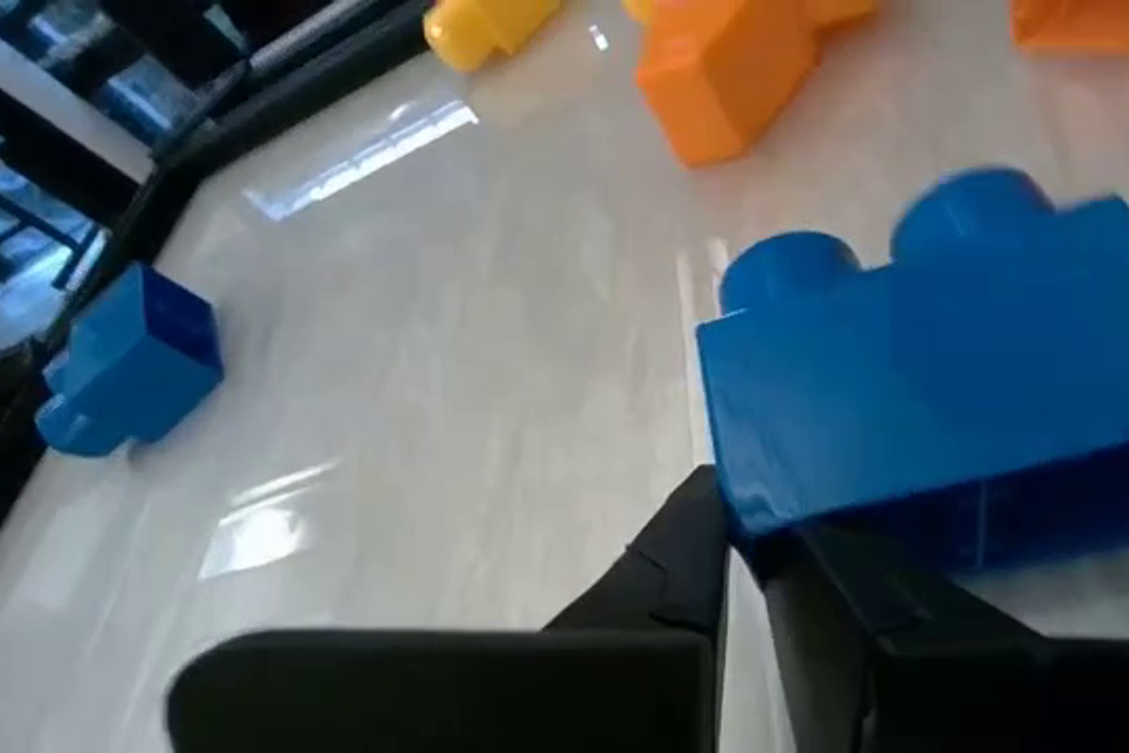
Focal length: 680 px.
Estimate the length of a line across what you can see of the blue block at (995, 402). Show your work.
Physical size ≈ 6.0 cm
Edge pixels: (951, 181), (1027, 560)
Apparent size = √((1027 - 951)² + (560 - 181)²) = 387 px
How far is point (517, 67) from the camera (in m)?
0.280
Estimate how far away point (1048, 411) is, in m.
0.082
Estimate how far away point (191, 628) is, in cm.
18.9
